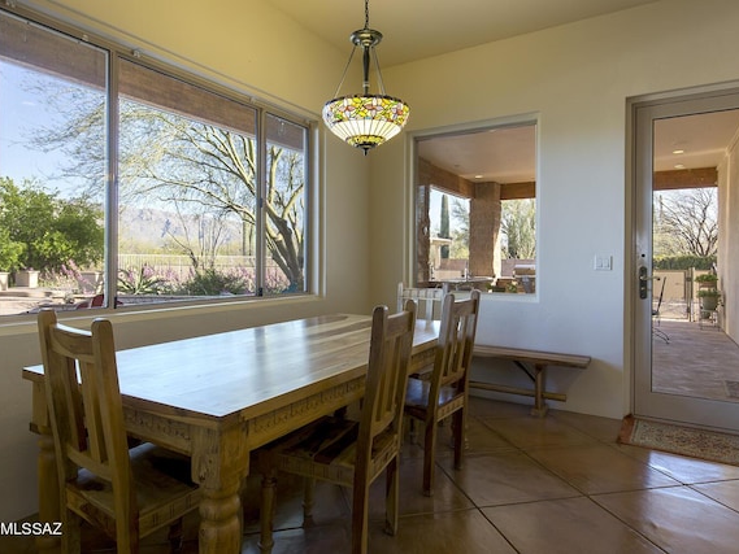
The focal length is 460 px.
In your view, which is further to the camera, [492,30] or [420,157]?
[420,157]

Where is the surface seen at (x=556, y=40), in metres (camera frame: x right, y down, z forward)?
(1.48, -1.87, 3.69)

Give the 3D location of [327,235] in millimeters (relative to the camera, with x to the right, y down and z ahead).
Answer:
(-367, -365, 4060)

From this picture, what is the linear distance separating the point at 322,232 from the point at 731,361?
10.5 feet

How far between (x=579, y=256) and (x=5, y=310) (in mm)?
3653

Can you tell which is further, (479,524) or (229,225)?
(229,225)

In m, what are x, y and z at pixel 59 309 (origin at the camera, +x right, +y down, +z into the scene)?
(-1.56, 0.16, 2.30)

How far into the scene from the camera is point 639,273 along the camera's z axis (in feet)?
11.6

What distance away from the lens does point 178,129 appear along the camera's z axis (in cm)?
294

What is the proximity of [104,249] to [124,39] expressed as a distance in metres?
1.15

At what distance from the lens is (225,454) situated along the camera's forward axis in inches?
48.2

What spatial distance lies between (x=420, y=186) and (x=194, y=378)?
337 centimetres

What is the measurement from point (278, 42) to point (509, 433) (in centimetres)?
331

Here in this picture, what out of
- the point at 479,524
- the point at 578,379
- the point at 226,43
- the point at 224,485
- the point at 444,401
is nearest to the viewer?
the point at 224,485

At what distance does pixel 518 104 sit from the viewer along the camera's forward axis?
3.84m

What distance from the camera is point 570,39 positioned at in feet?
11.9

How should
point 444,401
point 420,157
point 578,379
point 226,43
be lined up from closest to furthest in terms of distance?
point 444,401 → point 226,43 → point 578,379 → point 420,157

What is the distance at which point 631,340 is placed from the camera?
3552 millimetres

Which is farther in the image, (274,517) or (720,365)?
(720,365)

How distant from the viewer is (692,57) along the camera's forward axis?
3.25m

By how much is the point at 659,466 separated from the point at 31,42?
13.1 feet

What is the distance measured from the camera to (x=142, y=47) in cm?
259

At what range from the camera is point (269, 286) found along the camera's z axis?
3652 mm
